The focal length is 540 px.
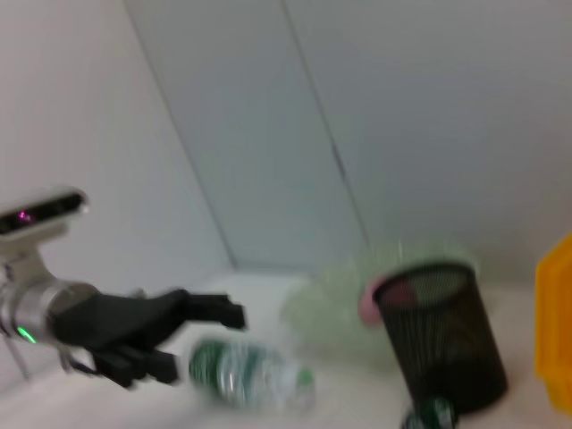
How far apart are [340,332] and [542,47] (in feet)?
1.148

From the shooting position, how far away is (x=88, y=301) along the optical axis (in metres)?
0.494

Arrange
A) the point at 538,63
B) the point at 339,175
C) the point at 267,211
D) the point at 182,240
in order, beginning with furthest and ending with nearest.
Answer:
the point at 182,240 > the point at 267,211 > the point at 339,175 > the point at 538,63

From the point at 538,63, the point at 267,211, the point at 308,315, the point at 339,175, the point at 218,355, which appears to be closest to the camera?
the point at 538,63

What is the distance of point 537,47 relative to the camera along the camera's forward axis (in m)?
0.478

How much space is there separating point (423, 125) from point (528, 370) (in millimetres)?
277

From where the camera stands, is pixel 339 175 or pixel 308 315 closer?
pixel 308 315

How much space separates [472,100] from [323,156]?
24.2cm

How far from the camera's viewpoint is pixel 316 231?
818mm

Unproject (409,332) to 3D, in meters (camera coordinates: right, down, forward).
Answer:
(0.089, 0.088, 0.409)

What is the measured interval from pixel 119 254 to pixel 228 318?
51.3cm

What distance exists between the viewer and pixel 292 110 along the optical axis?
0.749 metres

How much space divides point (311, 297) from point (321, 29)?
1.058 ft

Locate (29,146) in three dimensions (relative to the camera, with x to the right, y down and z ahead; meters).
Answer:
(-0.417, -0.111, 0.870)

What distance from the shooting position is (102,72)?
0.942m

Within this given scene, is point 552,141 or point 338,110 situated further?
point 338,110

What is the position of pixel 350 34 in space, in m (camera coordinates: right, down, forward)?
(0.067, -0.208, 0.623)

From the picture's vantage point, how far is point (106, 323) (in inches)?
18.00

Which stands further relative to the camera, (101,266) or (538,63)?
(101,266)

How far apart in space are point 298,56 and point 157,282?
0.500 metres

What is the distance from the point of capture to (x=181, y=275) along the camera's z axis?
101.0 centimetres

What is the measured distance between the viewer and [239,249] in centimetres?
102.5

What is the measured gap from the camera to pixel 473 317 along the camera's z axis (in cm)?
40.6
